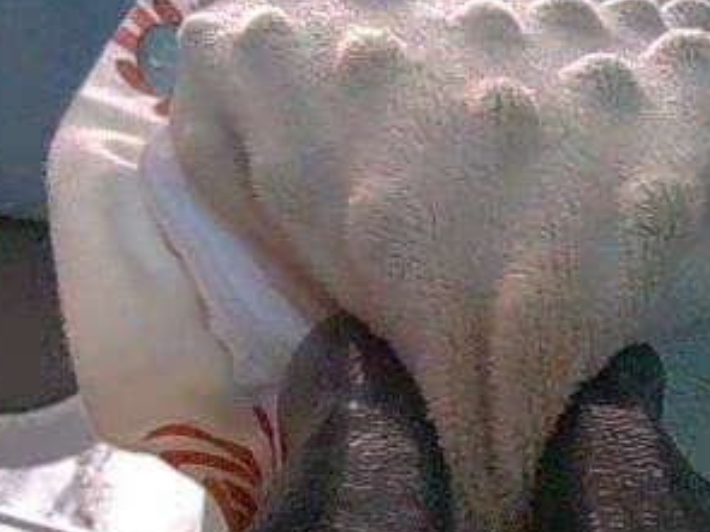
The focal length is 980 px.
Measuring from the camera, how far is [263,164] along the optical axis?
10.1 centimetres

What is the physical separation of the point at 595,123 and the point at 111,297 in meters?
0.064

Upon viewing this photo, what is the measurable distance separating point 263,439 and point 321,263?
31mm

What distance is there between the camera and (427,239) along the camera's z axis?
0.275ft

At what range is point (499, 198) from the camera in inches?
3.44

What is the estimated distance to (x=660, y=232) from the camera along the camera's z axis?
0.288ft

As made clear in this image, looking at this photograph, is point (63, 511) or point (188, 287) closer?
point (188, 287)

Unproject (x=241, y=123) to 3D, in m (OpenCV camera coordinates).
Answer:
(-0.012, -0.015, 0.105)

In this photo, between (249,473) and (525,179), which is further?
(249,473)

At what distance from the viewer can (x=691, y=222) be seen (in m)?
0.093

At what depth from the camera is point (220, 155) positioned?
0.365 ft

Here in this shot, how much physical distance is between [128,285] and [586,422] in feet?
0.233

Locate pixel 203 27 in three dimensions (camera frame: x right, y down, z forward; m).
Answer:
(-0.017, -0.027, 0.115)

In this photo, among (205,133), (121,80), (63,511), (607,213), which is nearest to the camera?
(607,213)

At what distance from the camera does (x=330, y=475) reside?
66mm

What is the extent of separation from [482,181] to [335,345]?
2.1cm

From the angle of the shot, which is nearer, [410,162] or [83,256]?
[410,162]

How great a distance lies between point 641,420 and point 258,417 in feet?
0.179

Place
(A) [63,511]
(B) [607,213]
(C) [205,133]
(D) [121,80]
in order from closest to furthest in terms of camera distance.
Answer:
(B) [607,213] < (C) [205,133] < (D) [121,80] < (A) [63,511]

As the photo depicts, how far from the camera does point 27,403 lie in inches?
25.72

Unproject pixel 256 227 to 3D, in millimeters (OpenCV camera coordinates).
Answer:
(-11, -4, 109)

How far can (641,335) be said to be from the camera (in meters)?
0.085
